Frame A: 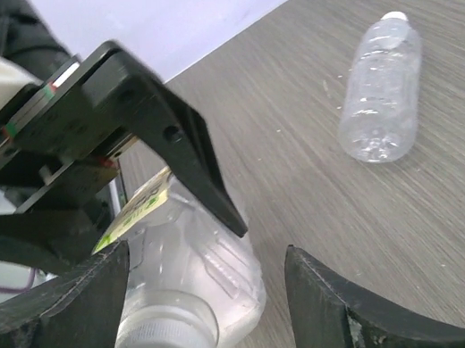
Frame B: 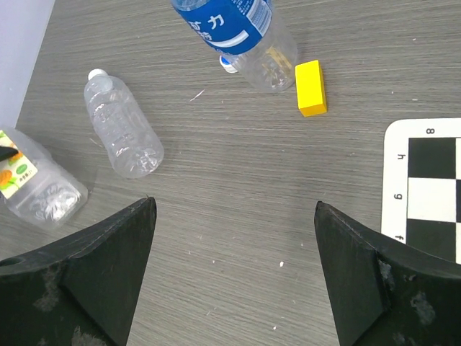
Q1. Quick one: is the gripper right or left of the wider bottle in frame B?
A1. Right

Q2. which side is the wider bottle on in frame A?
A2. Right

